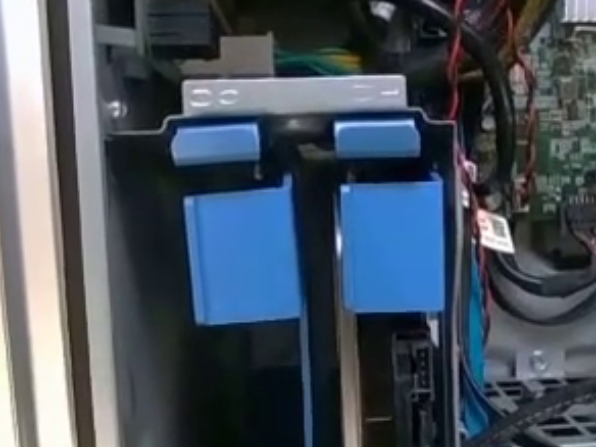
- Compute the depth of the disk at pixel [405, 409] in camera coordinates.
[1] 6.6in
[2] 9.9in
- 1
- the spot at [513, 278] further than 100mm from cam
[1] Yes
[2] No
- 1
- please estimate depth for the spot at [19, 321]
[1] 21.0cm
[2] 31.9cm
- 2
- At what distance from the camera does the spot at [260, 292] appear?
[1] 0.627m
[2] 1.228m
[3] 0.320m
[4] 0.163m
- 4
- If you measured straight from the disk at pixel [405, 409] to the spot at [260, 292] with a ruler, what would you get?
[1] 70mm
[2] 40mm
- 2
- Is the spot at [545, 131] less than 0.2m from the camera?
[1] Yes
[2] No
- 2
